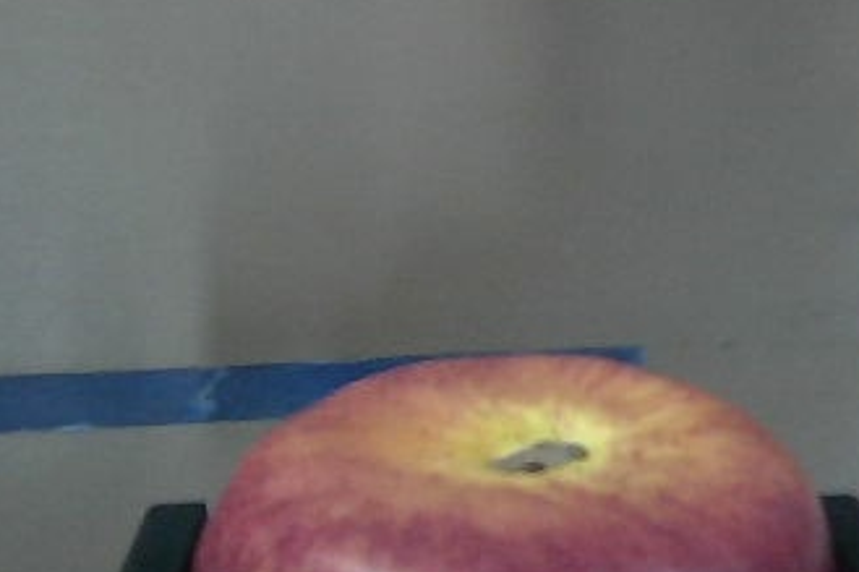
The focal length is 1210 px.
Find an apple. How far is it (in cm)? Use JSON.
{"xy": [486, 544], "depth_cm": 12.6}
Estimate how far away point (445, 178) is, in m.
0.224
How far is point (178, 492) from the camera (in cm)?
21.6
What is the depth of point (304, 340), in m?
0.220
